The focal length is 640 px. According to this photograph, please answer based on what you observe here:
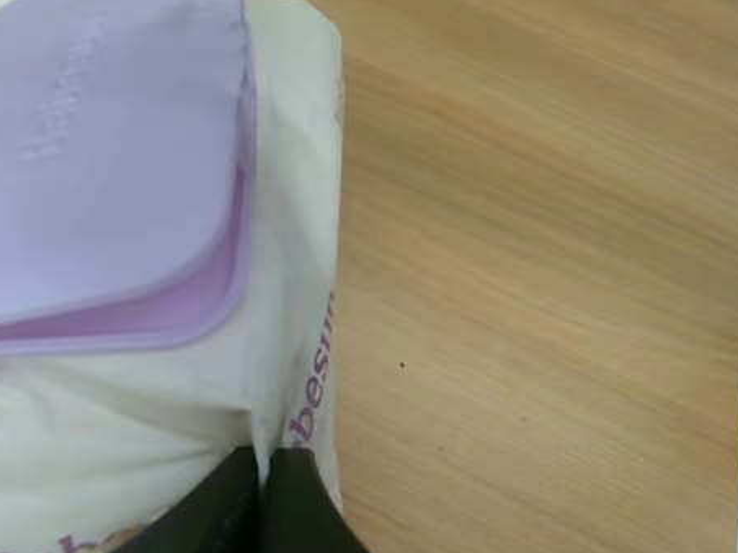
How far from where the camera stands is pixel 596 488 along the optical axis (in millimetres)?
203

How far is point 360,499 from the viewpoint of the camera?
18.3 centimetres

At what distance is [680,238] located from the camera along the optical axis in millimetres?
280

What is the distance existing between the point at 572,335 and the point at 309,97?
131 mm

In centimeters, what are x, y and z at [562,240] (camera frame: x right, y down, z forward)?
(7.8, -1.4, 26.3)

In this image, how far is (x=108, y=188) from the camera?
0.344 ft

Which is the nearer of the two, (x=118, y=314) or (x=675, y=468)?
(x=118, y=314)

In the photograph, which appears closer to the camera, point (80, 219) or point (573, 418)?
point (80, 219)

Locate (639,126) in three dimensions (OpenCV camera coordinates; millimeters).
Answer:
(132, -73, 320)

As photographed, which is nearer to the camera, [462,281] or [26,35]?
[26,35]

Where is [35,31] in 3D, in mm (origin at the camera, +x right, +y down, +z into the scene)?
(-77, -57, 145)

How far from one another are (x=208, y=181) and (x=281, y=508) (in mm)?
54

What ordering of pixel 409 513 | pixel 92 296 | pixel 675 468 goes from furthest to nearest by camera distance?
pixel 675 468 > pixel 409 513 > pixel 92 296

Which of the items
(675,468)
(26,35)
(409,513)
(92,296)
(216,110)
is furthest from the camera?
(675,468)

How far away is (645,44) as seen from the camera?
36.5cm

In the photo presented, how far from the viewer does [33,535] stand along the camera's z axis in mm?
103

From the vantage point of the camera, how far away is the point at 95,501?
10.6 centimetres

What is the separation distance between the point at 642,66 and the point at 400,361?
24.1 centimetres

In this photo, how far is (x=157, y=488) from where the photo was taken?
0.108m

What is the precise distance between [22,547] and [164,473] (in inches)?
1.04

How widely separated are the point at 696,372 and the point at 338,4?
0.771 ft

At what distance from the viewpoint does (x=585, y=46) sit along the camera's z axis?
13.81 inches

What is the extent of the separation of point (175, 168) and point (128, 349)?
3.2cm
